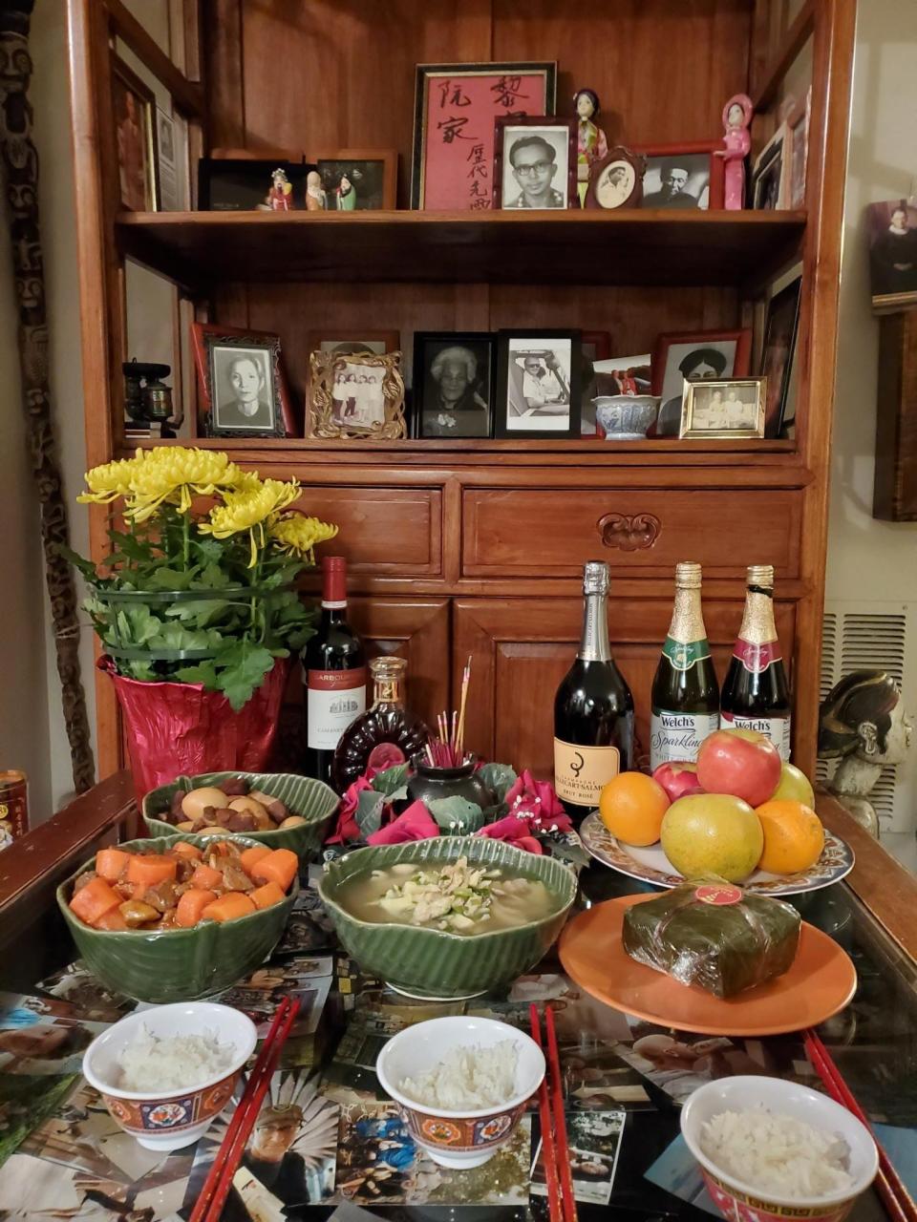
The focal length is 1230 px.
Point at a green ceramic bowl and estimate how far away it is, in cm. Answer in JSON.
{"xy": [443, 948], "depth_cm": 103.1}
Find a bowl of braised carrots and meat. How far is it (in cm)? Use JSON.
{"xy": [180, 912], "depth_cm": 105.3}
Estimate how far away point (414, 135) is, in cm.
194.0
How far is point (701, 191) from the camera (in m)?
1.879
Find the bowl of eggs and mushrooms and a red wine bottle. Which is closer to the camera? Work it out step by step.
Bowl of eggs and mushrooms: at (245, 810), depth ≈ 126.1 cm
Red wine bottle: at (332, 673), depth ≈ 155.7 cm
Depths: 126.1 < 155.7
Answer: bowl of eggs and mushrooms
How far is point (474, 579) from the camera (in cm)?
167.0
